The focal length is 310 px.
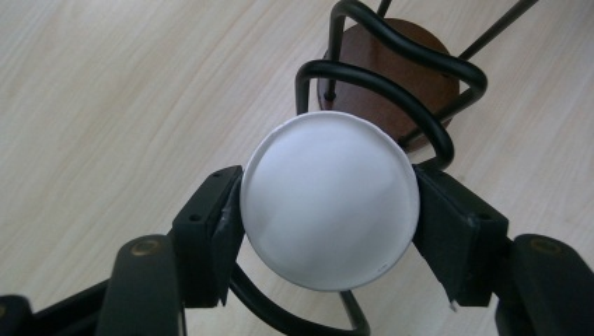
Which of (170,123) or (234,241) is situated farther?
(170,123)

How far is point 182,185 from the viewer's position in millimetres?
233

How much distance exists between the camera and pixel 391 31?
109 mm

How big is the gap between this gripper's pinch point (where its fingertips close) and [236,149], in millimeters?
136

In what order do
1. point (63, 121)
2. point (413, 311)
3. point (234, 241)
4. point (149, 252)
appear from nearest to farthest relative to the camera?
1. point (149, 252)
2. point (234, 241)
3. point (413, 311)
4. point (63, 121)

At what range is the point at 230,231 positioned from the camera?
0.266ft

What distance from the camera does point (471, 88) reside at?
4.61 inches

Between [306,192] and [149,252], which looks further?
[306,192]

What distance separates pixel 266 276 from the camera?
0.22 metres

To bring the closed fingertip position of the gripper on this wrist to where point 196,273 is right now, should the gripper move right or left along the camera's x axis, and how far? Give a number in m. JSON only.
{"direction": "left", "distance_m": 0.032}

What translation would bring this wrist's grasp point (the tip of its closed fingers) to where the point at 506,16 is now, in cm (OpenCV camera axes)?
(10.2, -8.9, 4.8)

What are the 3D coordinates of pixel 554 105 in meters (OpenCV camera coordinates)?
(0.199, -0.049, 0.234)

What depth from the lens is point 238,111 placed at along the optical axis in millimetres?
238

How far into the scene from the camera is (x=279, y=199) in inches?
3.36

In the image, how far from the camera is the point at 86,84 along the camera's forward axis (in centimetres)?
24.3

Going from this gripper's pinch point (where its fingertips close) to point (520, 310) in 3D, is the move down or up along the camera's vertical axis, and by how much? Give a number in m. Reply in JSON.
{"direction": "down", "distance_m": 0.022}

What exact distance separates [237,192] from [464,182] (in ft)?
0.66

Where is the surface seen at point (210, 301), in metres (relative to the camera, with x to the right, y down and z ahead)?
(-0.020, 0.031, 0.070)

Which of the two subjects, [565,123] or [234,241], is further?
[565,123]

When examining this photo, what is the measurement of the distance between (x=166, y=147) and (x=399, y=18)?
0.21 m

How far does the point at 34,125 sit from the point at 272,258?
10.34 inches

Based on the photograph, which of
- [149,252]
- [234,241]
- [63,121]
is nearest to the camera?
[149,252]

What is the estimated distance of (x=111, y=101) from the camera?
0.24 m

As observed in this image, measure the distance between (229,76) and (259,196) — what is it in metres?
0.18

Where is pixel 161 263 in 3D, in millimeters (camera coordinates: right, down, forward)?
(-27, 19, 61)

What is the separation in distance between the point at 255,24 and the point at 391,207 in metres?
0.22

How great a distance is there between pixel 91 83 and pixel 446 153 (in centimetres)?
26.6
